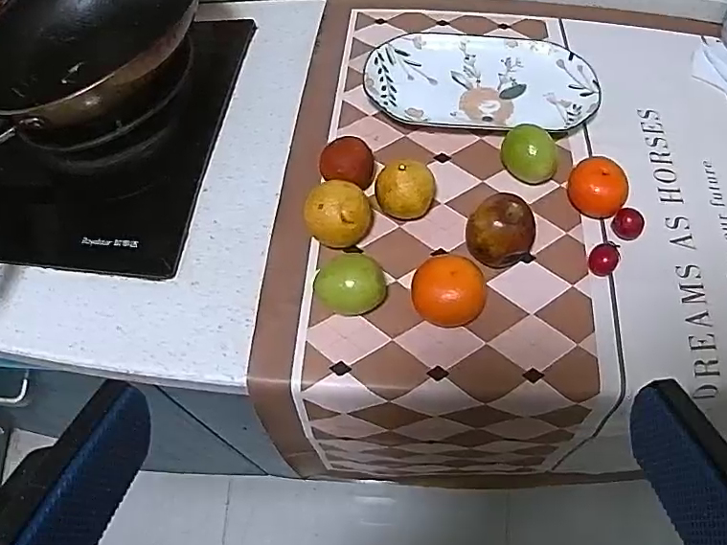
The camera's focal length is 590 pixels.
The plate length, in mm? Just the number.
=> 287
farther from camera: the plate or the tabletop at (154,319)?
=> plate
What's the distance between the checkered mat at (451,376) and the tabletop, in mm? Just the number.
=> 285
